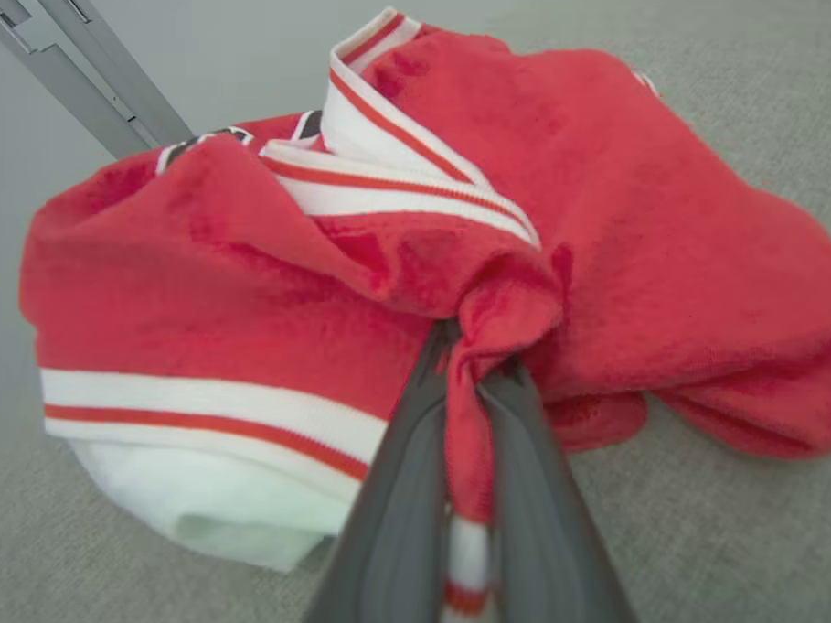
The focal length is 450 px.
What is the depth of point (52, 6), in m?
0.384
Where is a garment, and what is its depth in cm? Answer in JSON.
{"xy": [221, 328], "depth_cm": 11.0}
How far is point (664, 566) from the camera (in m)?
0.103
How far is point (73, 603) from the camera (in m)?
0.138
